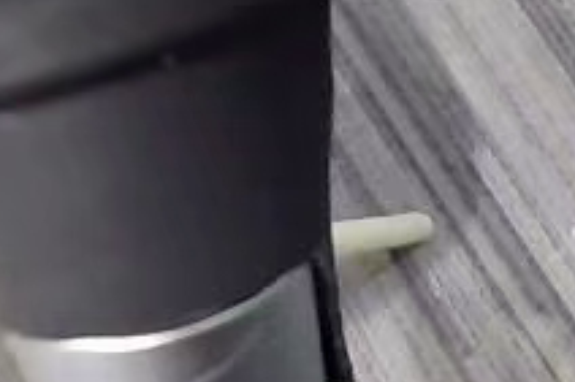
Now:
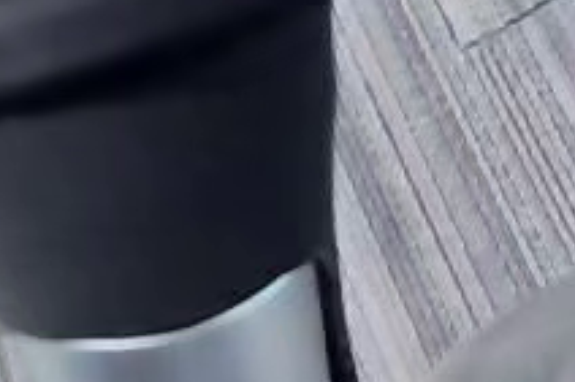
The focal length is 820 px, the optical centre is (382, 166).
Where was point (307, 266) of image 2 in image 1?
on the gripper
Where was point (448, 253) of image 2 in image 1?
out of view
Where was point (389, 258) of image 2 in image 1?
out of view
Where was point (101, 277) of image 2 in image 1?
on the gripper
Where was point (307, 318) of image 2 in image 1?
on the gripper
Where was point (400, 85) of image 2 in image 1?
out of view
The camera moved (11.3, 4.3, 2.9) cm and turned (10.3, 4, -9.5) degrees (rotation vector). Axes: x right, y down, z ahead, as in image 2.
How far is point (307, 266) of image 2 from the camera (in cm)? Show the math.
Match in image 1: it moves with the camera, so can't triangulate
Estimated depth ≈ 6.3 cm
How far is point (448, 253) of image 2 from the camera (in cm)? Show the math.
Match in image 1: out of view, so can't triangulate
Estimated depth ≈ 54.3 cm
